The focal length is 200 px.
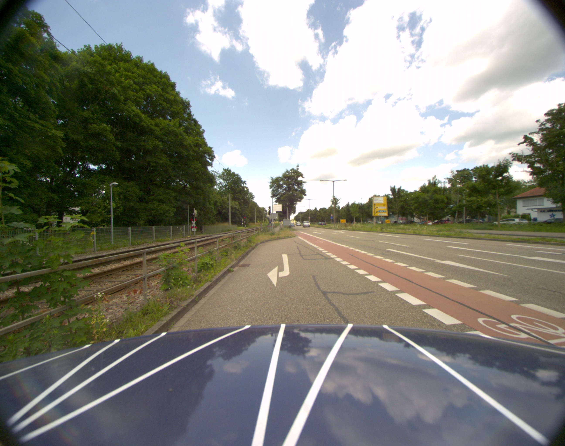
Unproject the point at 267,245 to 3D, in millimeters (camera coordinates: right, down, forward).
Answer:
(-1185, 1502, 14712)

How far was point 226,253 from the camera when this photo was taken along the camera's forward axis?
8487 millimetres

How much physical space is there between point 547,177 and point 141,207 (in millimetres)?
45767

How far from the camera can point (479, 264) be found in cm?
671

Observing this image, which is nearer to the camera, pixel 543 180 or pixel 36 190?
pixel 36 190

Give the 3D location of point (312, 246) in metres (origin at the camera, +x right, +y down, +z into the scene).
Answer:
(1.97, 1.41, 13.39)

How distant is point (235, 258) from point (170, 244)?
9.28 meters

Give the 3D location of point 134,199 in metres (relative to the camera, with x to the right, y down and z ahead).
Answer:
(-13.48, -2.36, 17.98)

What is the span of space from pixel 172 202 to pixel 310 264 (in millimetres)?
19130

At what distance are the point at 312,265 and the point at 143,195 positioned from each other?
20978 mm

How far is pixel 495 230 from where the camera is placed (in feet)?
74.3

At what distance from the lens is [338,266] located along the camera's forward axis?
7.31 meters

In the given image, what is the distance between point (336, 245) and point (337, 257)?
4646 mm

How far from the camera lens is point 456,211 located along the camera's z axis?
6051cm

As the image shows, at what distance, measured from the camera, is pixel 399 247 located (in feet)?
37.6

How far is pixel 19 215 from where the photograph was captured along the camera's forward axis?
10.9 meters

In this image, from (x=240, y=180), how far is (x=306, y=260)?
6478cm

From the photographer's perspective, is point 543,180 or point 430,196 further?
point 430,196

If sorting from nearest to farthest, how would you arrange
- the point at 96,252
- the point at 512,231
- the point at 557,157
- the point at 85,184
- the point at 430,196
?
the point at 96,252
the point at 85,184
the point at 512,231
the point at 557,157
the point at 430,196

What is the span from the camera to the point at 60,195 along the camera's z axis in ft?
47.2

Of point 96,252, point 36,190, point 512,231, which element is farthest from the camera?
point 512,231

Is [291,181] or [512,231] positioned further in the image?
[291,181]

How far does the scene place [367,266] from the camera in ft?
23.5
